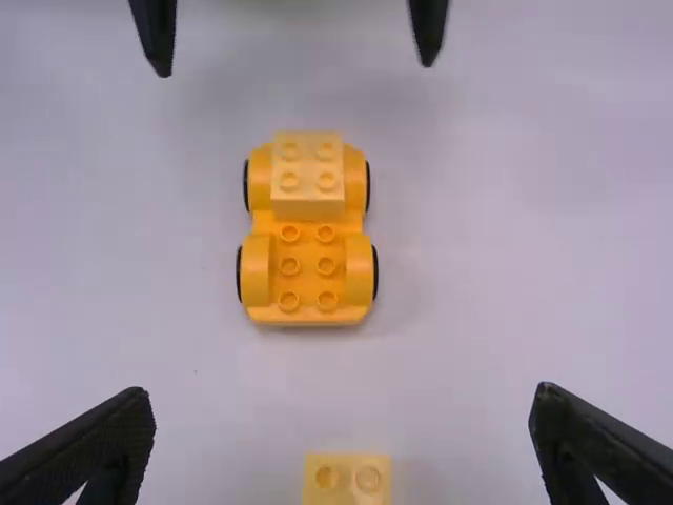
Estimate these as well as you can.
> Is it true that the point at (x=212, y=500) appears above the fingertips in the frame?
no
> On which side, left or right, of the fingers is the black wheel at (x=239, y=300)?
left
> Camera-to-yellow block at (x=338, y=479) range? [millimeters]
147
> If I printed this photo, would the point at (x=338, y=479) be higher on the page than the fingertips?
no
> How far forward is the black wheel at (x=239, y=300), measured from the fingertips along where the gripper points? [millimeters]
83
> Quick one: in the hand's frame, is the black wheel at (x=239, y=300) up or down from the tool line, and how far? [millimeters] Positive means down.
22
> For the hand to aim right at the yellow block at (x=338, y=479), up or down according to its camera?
down
